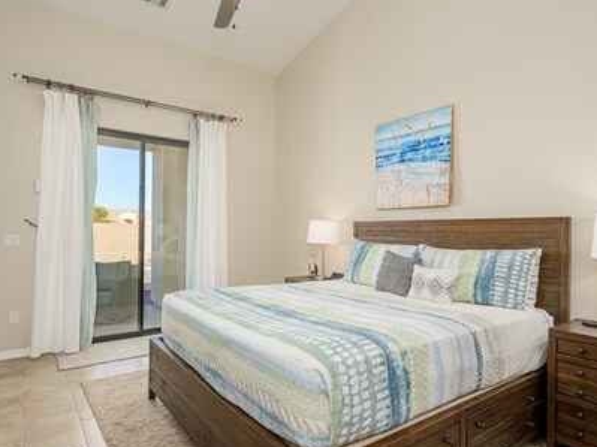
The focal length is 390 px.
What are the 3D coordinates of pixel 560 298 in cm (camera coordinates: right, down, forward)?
(170, 49, 246)

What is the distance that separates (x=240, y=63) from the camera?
5.31 metres

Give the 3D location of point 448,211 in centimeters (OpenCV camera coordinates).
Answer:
(128, -10, 327)

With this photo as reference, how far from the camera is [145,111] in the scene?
4.55 m

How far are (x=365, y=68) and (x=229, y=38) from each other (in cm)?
175

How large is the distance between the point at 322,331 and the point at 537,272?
5.56 feet

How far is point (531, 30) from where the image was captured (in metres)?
2.76

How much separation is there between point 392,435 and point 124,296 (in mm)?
3896

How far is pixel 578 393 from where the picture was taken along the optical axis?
2.01 meters

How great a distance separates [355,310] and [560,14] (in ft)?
7.92

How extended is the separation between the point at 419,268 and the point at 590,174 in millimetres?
1227

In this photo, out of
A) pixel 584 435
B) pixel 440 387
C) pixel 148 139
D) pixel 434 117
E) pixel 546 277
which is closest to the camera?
pixel 440 387

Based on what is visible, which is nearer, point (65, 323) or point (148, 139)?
point (65, 323)

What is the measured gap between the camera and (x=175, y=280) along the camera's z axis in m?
4.90

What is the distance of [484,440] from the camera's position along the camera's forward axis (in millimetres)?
1826

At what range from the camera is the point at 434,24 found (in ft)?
11.3

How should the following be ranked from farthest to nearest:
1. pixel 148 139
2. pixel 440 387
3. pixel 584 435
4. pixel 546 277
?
pixel 148 139 → pixel 546 277 → pixel 584 435 → pixel 440 387

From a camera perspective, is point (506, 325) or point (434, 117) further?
point (434, 117)

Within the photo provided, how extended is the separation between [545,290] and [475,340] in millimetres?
1073

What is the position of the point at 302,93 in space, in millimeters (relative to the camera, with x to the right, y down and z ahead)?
(68, -1689, 5121)

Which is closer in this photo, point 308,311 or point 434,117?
point 308,311

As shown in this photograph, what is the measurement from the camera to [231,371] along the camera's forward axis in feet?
5.66

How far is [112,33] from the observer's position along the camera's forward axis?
4387 mm
